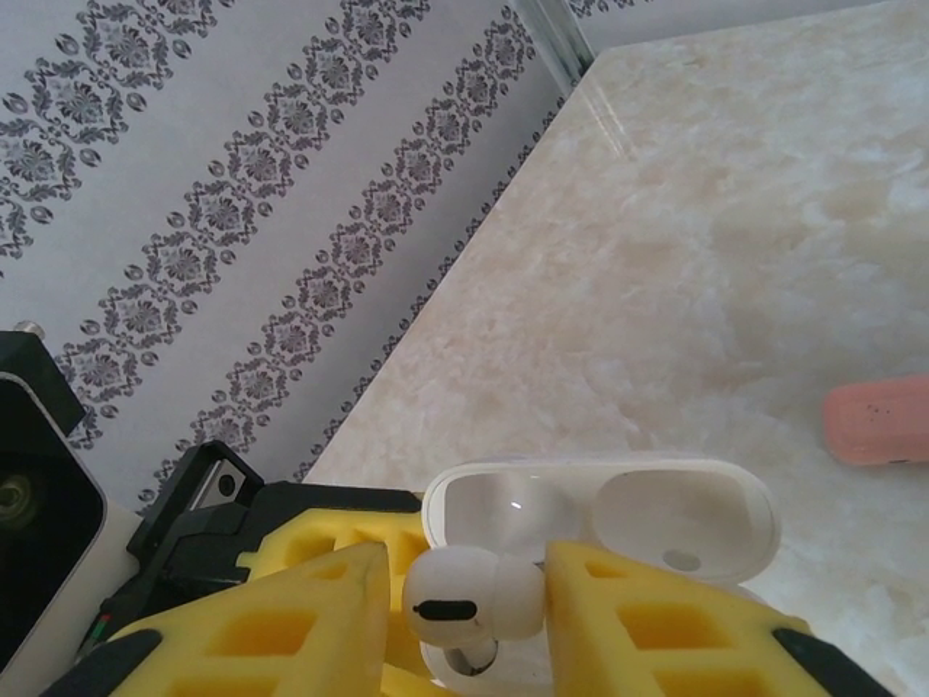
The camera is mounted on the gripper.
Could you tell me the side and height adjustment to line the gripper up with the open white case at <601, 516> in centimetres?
right 2.3 cm; up 0.6 cm
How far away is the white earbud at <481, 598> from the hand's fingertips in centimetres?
about 1.1 cm
